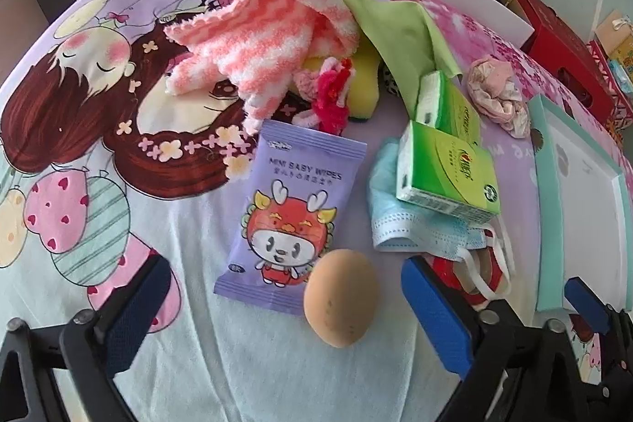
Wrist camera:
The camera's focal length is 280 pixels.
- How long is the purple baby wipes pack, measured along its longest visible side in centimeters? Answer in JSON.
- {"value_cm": 10.2}
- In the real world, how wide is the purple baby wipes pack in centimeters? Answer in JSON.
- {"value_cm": 4.9}
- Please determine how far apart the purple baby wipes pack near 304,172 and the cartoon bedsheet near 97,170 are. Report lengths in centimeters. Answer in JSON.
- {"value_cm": 13.9}
